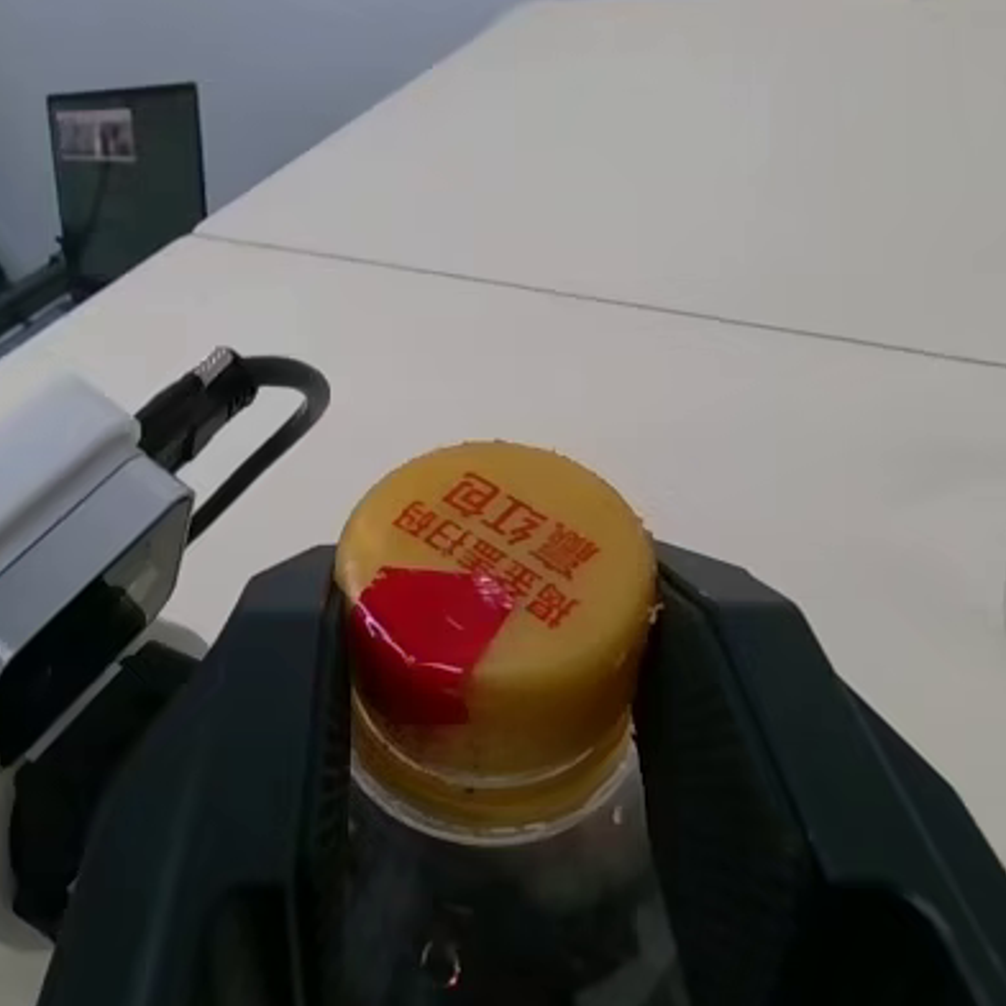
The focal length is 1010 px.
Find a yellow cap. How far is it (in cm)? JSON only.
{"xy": [495, 595], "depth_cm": 8.3}
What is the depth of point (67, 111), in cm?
105.4
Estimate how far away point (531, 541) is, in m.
0.087
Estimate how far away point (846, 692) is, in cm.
7.0
